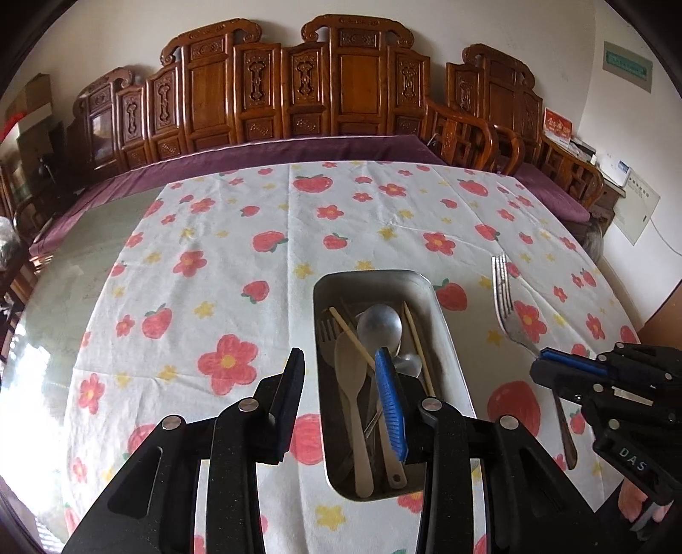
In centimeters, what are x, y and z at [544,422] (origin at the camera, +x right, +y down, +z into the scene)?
(23.6, 15.3, 20.4)

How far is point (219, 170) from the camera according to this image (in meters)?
0.814

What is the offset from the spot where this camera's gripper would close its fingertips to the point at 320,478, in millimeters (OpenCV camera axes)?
(-17, 129, 54)

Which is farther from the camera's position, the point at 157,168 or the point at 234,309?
the point at 157,168

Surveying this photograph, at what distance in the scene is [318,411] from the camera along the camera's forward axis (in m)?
0.226

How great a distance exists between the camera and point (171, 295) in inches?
12.08

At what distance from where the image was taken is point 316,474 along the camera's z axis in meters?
0.187

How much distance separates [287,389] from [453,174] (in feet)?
2.200

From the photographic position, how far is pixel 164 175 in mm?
832

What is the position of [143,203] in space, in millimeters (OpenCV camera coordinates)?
(-478, -212, 480)

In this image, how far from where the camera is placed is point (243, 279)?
0.330 m

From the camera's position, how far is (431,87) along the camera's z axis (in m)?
0.966

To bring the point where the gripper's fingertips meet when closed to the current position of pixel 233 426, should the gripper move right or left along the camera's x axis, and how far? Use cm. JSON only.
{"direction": "left", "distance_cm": 3.2}

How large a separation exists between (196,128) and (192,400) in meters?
1.261

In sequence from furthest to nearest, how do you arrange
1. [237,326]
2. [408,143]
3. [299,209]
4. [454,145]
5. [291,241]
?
[408,143] > [454,145] > [299,209] > [291,241] > [237,326]

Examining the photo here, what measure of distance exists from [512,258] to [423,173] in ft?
1.009

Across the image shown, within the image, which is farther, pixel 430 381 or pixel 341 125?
pixel 341 125

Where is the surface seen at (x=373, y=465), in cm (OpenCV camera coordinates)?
(2.8, 15.0, 18.7)

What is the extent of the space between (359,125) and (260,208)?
904 millimetres

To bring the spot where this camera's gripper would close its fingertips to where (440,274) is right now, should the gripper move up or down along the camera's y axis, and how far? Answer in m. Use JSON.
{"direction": "up", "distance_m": 0.056}

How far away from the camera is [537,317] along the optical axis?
0.989ft

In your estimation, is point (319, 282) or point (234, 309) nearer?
point (319, 282)

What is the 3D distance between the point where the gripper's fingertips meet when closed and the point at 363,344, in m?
0.110

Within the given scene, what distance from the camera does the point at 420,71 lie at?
89.0 centimetres

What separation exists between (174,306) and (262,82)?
1125 millimetres

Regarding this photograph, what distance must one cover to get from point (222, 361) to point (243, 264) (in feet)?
0.482

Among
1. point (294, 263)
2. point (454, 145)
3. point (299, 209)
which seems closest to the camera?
point (294, 263)
